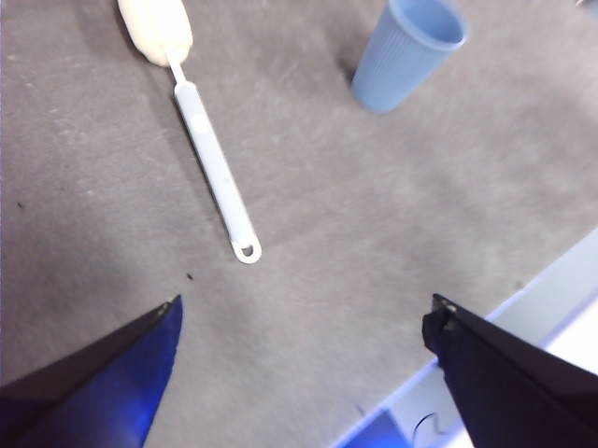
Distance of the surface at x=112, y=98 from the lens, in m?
0.354 m

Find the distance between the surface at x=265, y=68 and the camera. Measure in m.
0.433 m

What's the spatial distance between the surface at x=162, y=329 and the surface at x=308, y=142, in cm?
33.3 cm

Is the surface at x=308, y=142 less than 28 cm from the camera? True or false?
false

